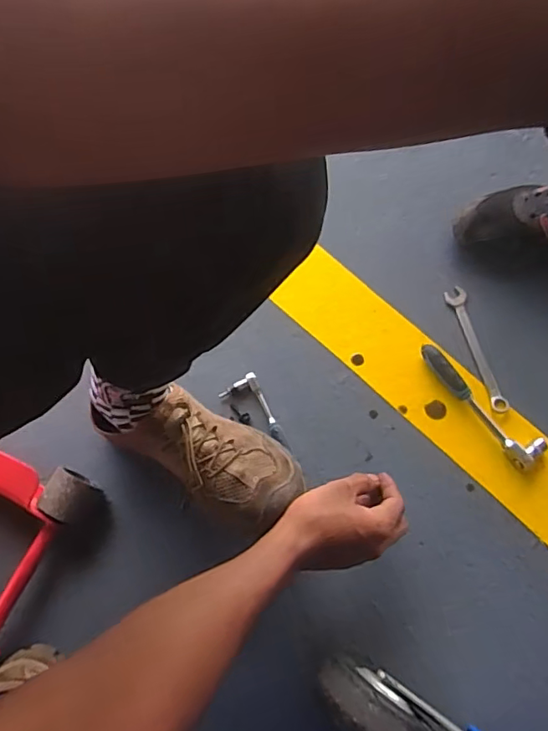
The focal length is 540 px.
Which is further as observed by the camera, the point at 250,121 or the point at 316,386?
the point at 316,386

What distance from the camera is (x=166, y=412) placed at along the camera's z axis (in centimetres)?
55.3

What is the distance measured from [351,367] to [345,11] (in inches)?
23.32

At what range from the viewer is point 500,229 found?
0.678 meters

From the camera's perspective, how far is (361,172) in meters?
0.772

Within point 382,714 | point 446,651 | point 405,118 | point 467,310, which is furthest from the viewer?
point 467,310

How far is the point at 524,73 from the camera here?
123 millimetres

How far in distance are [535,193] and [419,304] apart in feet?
0.637

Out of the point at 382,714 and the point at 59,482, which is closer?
the point at 382,714

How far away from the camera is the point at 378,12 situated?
11.7cm

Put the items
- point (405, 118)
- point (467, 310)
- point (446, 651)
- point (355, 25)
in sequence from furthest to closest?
point (467, 310) > point (446, 651) > point (405, 118) > point (355, 25)

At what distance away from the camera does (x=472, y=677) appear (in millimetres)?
584

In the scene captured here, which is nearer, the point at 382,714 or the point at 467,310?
the point at 382,714

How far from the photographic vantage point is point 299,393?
69.1 cm

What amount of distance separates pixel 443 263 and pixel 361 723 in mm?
541

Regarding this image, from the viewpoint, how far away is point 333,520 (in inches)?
20.12

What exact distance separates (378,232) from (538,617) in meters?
0.508

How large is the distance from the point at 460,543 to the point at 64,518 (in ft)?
1.488

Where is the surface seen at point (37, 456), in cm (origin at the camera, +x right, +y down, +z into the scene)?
(-29.1, 11.2, 66.9)

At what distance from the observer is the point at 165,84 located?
145 millimetres

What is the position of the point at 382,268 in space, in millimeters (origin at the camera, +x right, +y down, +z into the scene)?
(148, -131, 740)

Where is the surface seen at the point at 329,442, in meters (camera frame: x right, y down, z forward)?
(0.068, 0.095, 0.669)

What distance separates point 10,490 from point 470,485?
1.740 ft
